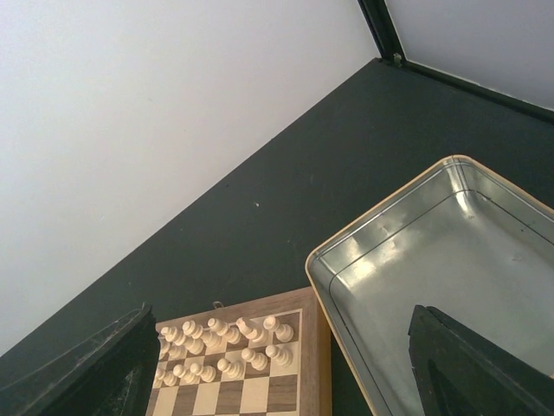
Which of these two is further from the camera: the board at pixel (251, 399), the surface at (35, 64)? The surface at (35, 64).
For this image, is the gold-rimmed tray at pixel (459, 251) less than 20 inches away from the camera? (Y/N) Y.
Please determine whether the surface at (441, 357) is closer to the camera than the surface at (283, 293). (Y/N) Y.
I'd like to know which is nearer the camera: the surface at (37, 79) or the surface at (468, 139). The surface at (468, 139).
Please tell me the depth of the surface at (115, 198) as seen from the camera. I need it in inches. 25.8 inches.
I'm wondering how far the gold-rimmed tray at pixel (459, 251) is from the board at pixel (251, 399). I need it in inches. 9.3 inches.
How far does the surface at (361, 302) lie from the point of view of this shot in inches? 13.4 inches.
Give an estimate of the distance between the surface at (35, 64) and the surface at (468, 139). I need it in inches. 24.0 inches.
